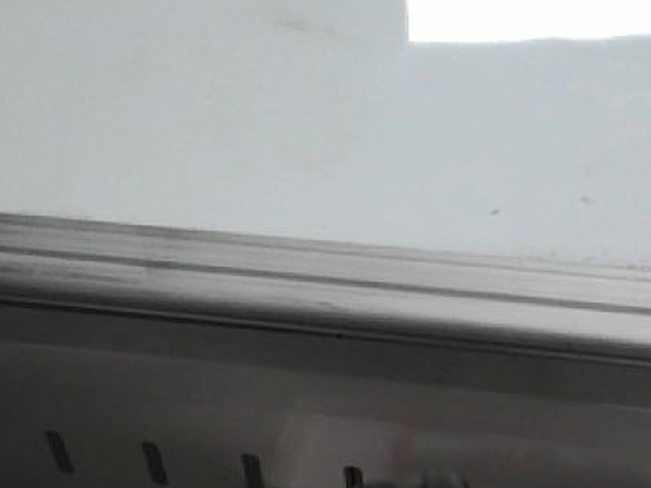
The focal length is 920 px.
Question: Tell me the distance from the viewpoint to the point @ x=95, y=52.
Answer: 26.7 centimeters.

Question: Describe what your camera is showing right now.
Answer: A blurry close-up shows a plain pale grey surface with a bright white patch at the top right, bordered by a ridged metallic-looking strip, with a darker panel with short dark slots below it.

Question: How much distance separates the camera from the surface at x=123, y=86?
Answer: 26.2 centimeters.

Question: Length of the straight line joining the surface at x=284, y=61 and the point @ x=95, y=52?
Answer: 5.4 centimeters.

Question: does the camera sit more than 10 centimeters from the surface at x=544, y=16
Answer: Yes.

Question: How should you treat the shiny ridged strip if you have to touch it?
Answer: Gently, without scraping it.

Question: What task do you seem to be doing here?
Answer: No clear task can be made out from this view.

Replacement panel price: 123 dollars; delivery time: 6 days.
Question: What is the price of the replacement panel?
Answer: The replacement panel costs 123 dollars.

